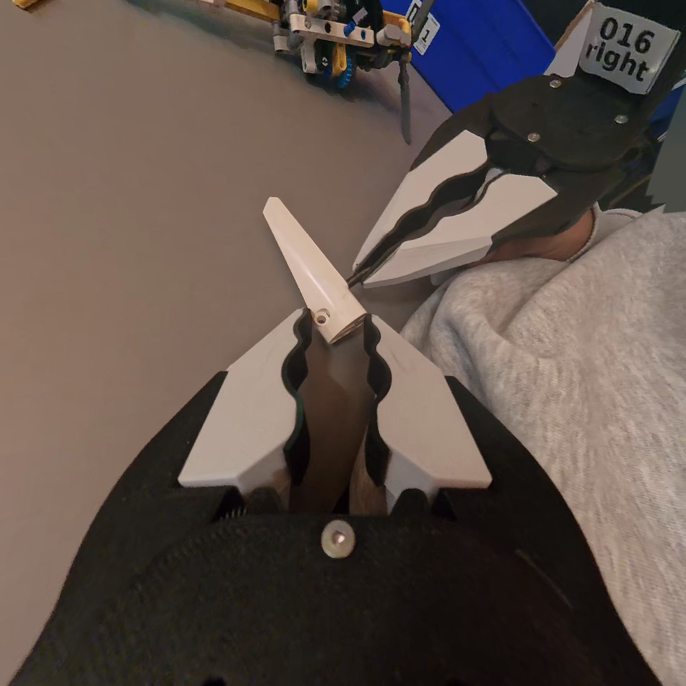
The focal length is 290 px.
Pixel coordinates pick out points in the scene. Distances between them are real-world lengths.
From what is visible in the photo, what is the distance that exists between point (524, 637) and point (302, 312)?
0.11 m

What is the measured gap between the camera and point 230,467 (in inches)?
2.58

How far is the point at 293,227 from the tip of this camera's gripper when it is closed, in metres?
0.06

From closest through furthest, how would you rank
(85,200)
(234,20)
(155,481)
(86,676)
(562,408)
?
(86,676) → (155,481) → (562,408) → (85,200) → (234,20)

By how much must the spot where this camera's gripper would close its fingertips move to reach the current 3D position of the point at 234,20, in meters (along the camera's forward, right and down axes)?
(0.064, -0.081, -0.228)

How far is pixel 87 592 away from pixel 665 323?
0.18 meters

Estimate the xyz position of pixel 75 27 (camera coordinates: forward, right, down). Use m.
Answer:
(0.149, -0.138, -0.163)

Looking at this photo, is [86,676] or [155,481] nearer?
[86,676]

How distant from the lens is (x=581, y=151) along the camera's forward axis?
0.464 ft

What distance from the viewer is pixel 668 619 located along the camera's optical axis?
0.07m

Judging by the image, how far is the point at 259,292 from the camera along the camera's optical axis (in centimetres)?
15.2

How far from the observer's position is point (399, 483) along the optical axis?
0.234 feet

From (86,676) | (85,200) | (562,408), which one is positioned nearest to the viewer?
(86,676)

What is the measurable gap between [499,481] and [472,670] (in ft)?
0.11

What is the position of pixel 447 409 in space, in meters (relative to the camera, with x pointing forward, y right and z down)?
(0.081, 0.029, 0.019)

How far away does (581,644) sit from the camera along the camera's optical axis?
40mm

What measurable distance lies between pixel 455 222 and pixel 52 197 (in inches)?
6.97

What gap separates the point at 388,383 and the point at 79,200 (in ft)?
0.49

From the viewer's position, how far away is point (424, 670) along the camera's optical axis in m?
0.04

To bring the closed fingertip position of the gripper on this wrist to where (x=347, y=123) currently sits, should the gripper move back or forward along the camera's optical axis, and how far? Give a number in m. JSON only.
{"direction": "forward", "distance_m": 0.095}

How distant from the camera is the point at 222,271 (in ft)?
0.48

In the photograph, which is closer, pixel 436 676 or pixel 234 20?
pixel 436 676

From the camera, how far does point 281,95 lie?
0.707 ft

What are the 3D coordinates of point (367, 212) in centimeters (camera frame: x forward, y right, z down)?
(22.1, 1.9, -10.0)

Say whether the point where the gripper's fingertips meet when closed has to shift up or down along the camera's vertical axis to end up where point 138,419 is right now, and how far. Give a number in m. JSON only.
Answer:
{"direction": "down", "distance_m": 0.043}

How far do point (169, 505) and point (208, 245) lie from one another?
4.92 inches

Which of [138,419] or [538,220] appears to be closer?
[138,419]
